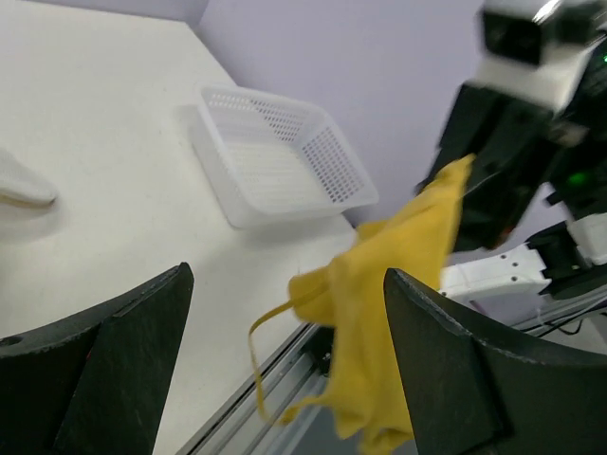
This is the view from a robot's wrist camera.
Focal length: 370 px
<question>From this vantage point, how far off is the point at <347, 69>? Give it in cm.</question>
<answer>77.1 centimetres</answer>
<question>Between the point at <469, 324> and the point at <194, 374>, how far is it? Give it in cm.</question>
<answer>42.9 centimetres</answer>
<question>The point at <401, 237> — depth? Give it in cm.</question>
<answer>16.7 centimetres</answer>
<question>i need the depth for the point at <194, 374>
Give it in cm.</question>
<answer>45.0 centimetres</answer>
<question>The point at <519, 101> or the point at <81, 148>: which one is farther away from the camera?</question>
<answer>the point at <81, 148></answer>
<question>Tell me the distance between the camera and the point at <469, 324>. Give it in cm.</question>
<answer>8.8 centimetres</answer>
